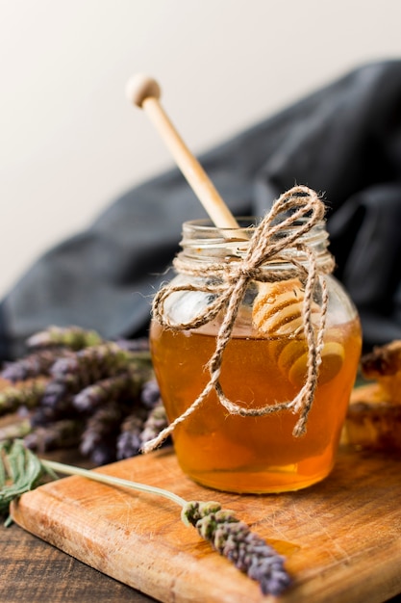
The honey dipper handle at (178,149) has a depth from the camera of 52.3 cm.
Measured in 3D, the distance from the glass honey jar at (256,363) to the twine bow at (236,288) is 3.4 cm.
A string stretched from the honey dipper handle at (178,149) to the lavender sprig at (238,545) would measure 18.4 cm.
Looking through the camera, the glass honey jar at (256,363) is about 46.7 cm away.
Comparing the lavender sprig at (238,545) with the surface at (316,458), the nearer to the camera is the lavender sprig at (238,545).
